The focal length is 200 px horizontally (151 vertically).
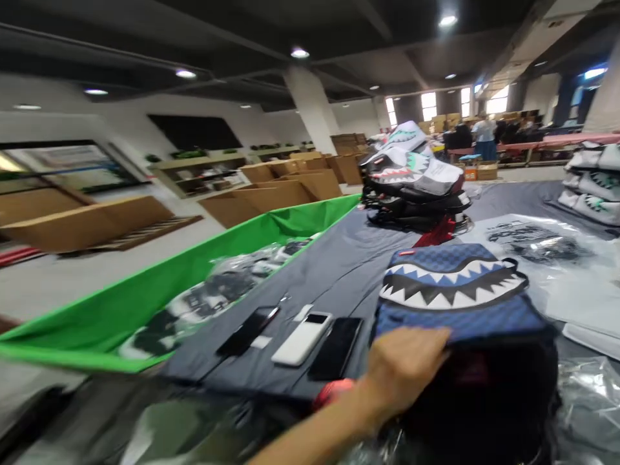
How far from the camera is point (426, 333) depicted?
20.8 centimetres

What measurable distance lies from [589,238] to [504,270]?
54.9cm

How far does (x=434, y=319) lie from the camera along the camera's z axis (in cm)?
31.1

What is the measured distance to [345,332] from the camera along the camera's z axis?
552mm

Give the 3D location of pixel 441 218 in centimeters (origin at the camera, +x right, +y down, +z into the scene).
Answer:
(51.8, -8.5, 74.8)

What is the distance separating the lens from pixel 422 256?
1.622ft

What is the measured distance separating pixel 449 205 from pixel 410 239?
275mm

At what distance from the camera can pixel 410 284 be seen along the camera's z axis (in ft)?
1.401

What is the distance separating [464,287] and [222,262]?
1.944 m

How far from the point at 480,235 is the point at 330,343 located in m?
0.737

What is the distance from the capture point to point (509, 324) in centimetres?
22.4

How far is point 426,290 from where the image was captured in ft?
1.288

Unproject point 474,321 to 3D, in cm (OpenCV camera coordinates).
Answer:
(25.5, 20.6, 26.4)

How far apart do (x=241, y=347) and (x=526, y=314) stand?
0.703 metres

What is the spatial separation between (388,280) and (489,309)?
25.4 centimetres

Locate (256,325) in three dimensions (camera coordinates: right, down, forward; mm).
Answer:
(-137, 361, 743)

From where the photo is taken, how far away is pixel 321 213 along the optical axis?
2.539 m

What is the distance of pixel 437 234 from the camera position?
2.490 feet
